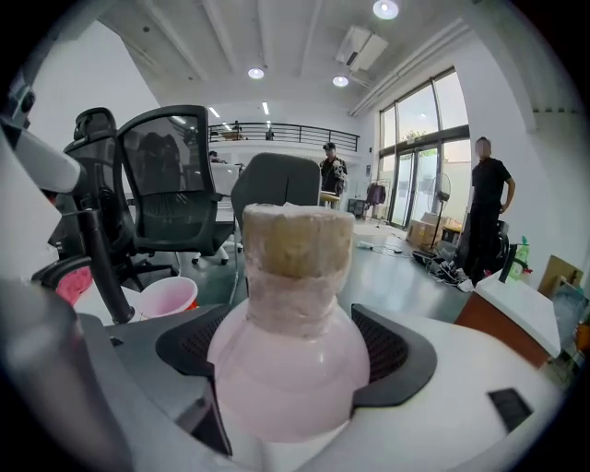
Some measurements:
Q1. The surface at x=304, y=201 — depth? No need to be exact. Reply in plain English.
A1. From the viewpoint of this photo, the surface at x=304, y=201 is 0.6 metres away.

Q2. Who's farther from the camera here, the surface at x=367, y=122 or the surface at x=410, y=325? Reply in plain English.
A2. As for the surface at x=367, y=122 and the surface at x=410, y=325, the farther away is the surface at x=367, y=122.

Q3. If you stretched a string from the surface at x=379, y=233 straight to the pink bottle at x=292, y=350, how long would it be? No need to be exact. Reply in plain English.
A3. The straight-line distance between the surface at x=379, y=233 and the pink bottle at x=292, y=350 is 3.2 metres.

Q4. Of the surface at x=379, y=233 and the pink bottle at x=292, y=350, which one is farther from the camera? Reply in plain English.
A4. Looking at the pink bottle at x=292, y=350 and the surface at x=379, y=233, the one further back is the surface at x=379, y=233.

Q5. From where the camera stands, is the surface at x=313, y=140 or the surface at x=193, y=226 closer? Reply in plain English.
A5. Weighing the surface at x=313, y=140 against the surface at x=193, y=226 for camera distance, the nearer is the surface at x=193, y=226.

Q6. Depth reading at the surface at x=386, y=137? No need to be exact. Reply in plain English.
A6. The distance between the lens and the surface at x=386, y=137 is 3.5 metres.

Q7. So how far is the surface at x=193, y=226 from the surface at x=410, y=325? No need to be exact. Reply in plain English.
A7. The 3D distance between the surface at x=193, y=226 and the surface at x=410, y=325 comes to 1.3 metres.

